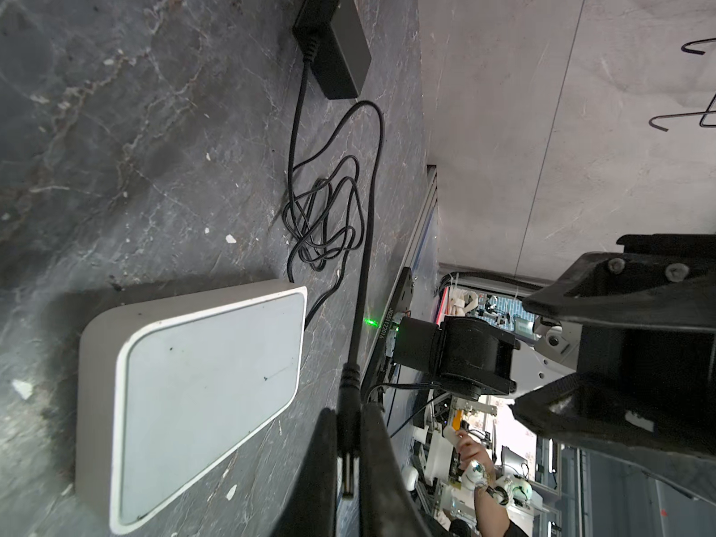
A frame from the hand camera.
**Question:** How far away does point 22,219 sit from the point where this was shot? Reply in plain English.
**Answer:** I'd estimate 8.0 cm.

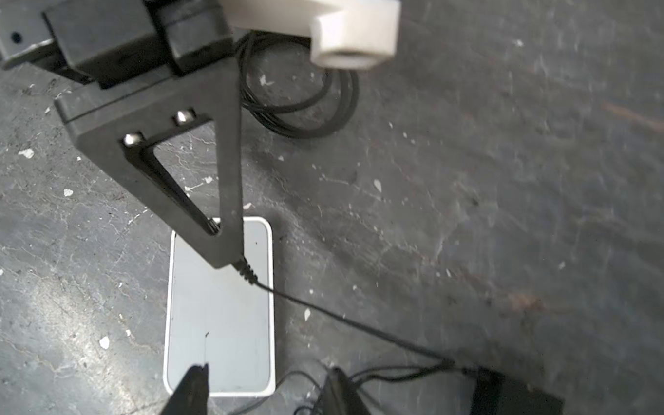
**Question:** How far away does point 41,362 sit from the point where this was shot? Reply in plain English.
**Answer:** I'd estimate 19.4 cm.

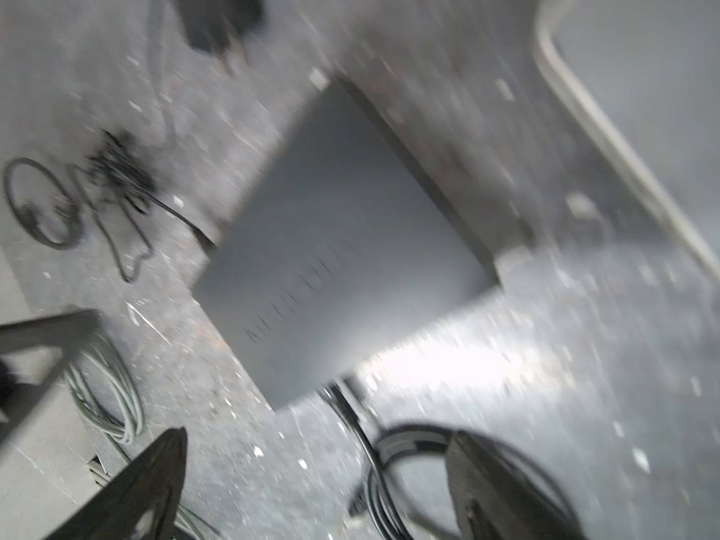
**Question:** How far away does point 162,265 sit from the point where this was shot? Reply in plain English.
**Answer:** I'd estimate 24.3 cm.

